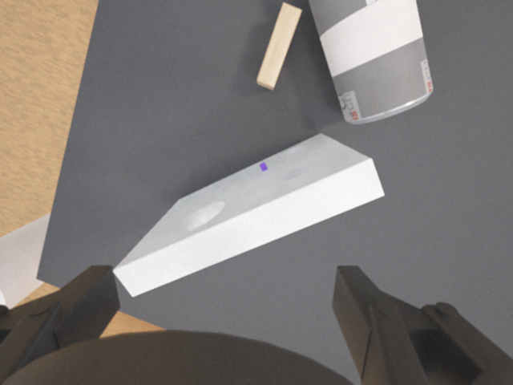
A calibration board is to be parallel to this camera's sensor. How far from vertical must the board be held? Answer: 71 degrees
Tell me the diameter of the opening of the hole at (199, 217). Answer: 4 cm
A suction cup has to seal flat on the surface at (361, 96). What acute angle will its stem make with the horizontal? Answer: 43 degrees
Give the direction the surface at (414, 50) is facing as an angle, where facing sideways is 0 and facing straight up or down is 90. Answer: 64 degrees
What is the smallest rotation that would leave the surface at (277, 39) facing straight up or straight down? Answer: 0 degrees
